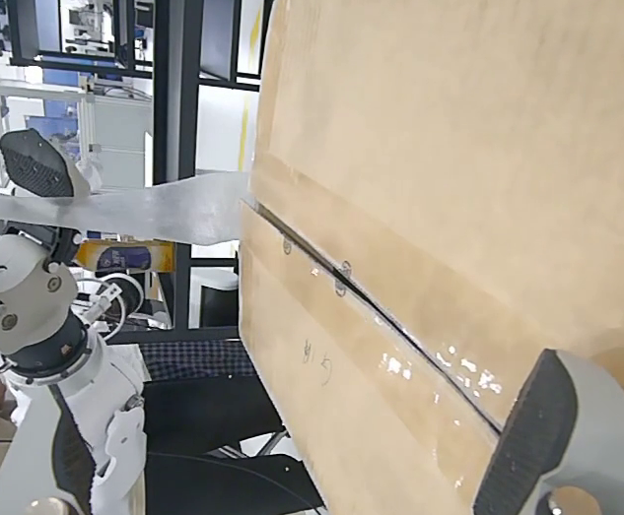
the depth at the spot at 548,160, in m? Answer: From the lens, the spot at 548,160 is about 0.115 meters away.
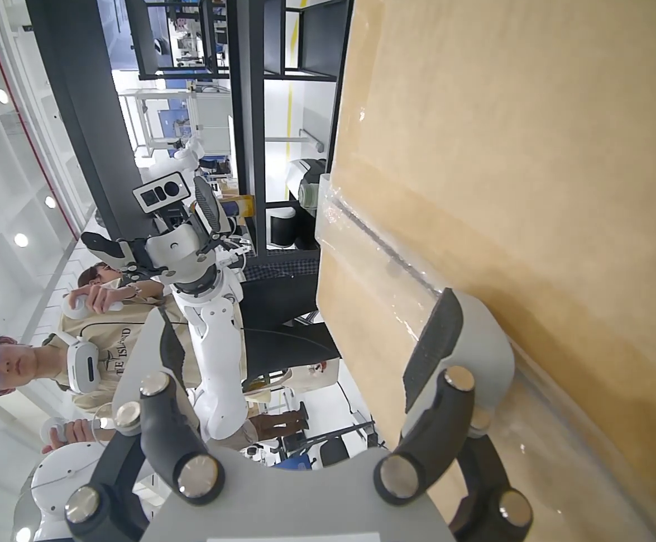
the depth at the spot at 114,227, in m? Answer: From the lens, the spot at 114,227 is about 0.529 meters away.
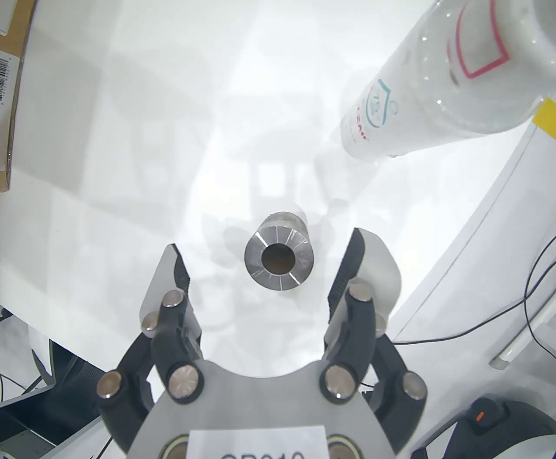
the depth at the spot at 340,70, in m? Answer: From the lens, the spot at 340,70 is about 0.126 meters away.
